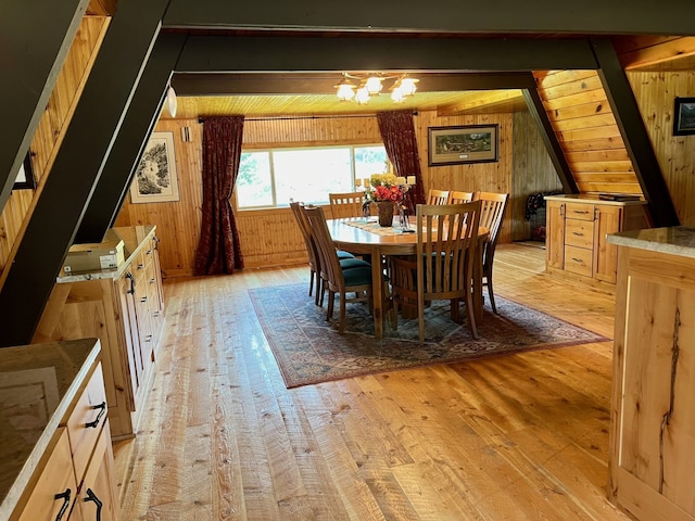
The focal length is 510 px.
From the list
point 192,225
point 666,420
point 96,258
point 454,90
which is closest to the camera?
point 666,420

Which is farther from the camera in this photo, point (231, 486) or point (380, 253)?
point (380, 253)

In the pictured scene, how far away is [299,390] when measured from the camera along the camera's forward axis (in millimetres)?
3100

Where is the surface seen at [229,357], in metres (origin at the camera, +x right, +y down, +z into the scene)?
(-0.85, 0.70, 3.70)

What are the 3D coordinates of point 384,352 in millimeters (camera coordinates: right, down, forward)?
(269, 658, 3666)

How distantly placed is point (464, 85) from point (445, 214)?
2.15 metres

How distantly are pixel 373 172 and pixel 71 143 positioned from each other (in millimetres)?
5709

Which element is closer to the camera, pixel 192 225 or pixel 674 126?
pixel 674 126

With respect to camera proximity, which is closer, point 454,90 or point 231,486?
point 231,486

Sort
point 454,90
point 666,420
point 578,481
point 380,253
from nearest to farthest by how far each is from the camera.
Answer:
1. point 666,420
2. point 578,481
3. point 380,253
4. point 454,90

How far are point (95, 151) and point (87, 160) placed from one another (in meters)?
0.05

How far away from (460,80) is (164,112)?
3474 mm

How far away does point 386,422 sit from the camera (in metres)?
2.67

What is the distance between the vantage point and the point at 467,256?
150 inches

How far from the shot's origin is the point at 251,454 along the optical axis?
7.94 feet

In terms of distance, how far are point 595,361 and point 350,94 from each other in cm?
268

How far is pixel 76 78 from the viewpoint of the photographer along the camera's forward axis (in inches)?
90.0

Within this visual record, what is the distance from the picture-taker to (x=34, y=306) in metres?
2.19

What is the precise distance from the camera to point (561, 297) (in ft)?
16.1

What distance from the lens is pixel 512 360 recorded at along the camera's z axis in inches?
134

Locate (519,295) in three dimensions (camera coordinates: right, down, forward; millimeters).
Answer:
(1702, 349, 5055)

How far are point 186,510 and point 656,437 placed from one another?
1.77 m

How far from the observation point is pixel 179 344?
4047mm
